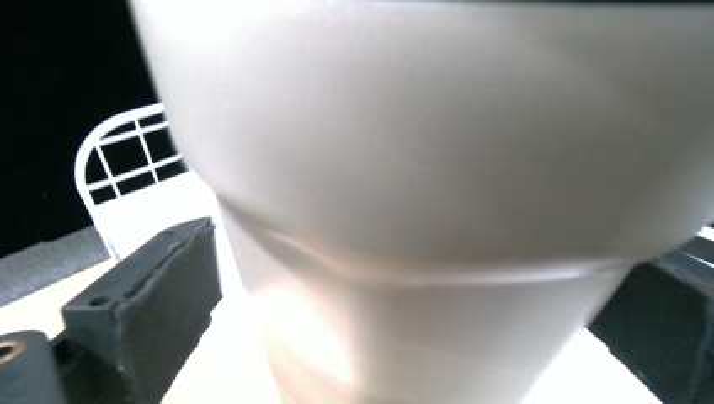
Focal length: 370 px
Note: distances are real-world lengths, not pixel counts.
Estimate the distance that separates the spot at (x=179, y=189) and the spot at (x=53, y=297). 0.310 metres
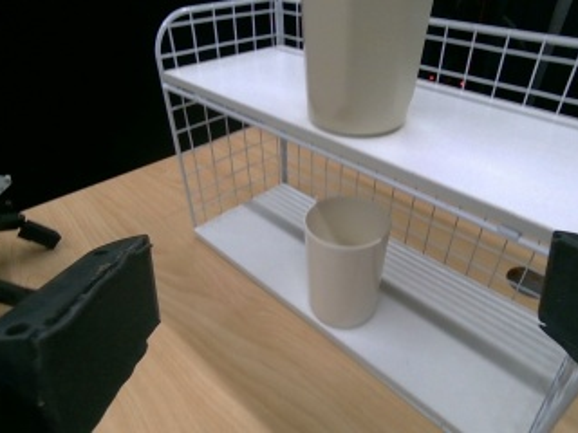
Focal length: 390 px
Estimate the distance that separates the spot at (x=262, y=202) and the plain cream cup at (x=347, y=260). 0.249 metres
